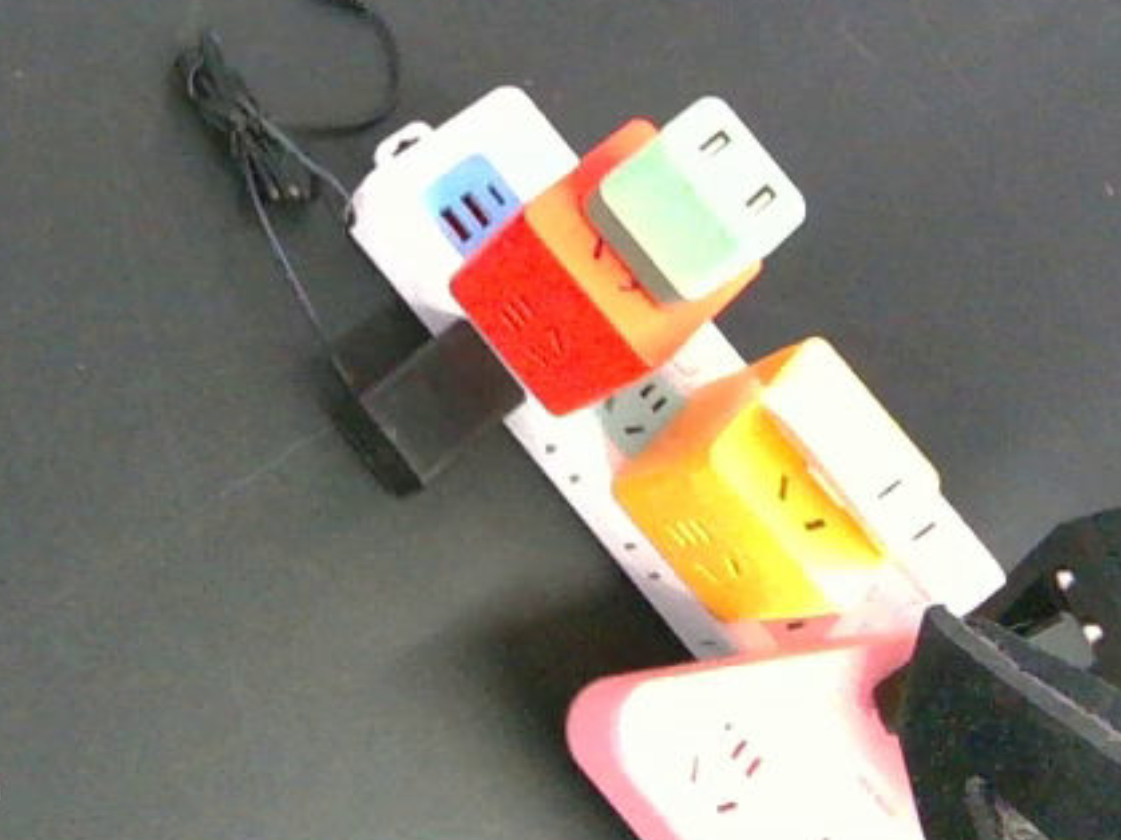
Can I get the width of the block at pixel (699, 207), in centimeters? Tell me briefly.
Around 4.6cm, I'd say.
